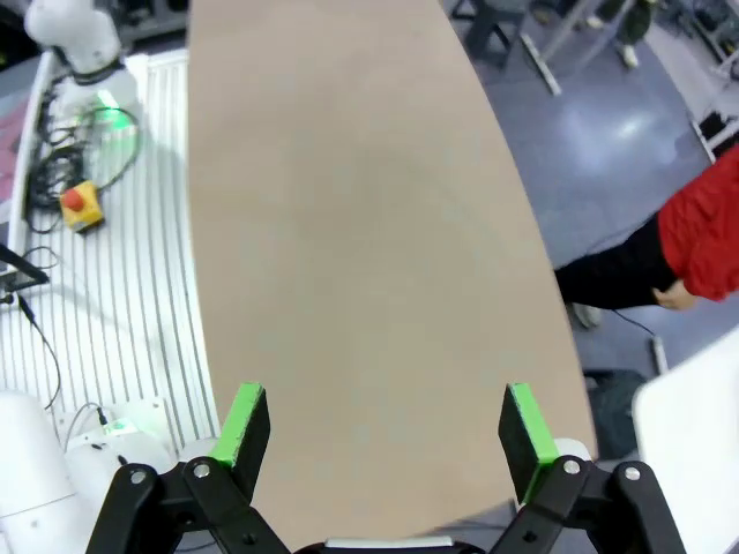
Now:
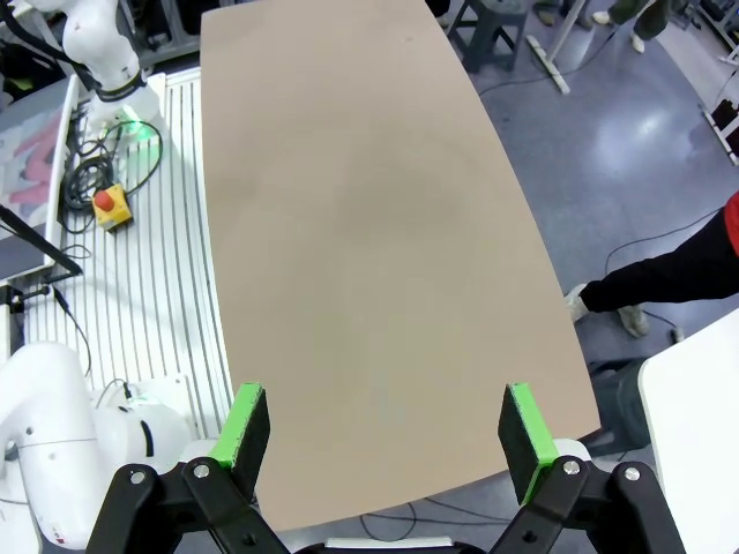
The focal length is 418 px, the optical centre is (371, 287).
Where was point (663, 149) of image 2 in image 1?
[649, 157]
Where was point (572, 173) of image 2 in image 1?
[558, 177]
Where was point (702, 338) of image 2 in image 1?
[696, 366]
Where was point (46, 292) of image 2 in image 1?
[10, 301]
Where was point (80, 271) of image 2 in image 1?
[46, 279]
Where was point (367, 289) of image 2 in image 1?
[369, 316]
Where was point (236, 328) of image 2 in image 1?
[223, 357]
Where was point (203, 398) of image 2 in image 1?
[184, 424]
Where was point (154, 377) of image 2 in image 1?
[129, 401]
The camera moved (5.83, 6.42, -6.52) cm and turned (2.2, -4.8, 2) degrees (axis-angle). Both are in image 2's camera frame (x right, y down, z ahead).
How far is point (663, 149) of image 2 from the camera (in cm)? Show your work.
Match in image 1: (649, 157)
Lens distortion: too large to triangulate
Depth ~ 207.6 cm
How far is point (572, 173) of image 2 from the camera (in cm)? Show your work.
Match in image 1: (558, 177)
Lens distortion: too large to triangulate
Depth ~ 191.6 cm
